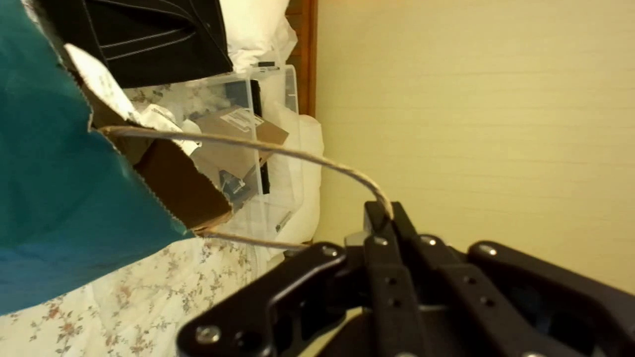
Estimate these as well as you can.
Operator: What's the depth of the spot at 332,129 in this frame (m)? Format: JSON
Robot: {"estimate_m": 1.894}
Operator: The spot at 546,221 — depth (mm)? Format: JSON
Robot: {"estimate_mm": 1555}
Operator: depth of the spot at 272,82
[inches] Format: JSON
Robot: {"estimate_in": 54.4}
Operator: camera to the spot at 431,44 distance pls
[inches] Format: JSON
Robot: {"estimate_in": 68.4}
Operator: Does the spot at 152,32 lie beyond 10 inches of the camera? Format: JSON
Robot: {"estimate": true}
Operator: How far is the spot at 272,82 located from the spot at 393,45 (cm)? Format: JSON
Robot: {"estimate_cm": 75.6}
